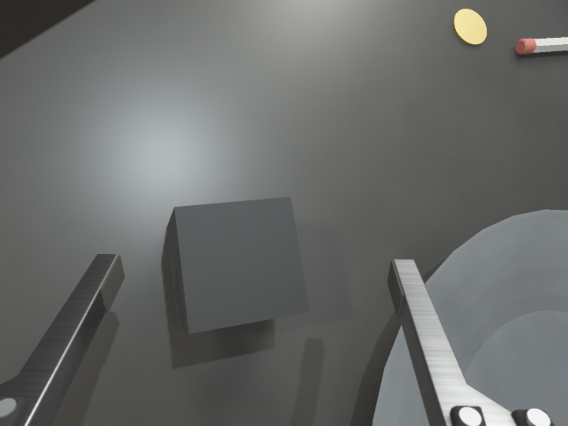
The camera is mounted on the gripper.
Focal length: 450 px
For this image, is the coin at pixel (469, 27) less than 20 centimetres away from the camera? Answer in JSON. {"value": false}
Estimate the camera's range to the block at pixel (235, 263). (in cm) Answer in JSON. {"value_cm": 17.0}
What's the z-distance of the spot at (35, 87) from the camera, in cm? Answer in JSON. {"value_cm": 20.5}
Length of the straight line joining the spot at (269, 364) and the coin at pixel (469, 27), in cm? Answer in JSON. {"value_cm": 24.4}
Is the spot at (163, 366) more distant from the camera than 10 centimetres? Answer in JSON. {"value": true}
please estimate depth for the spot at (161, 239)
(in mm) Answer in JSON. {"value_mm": 209}
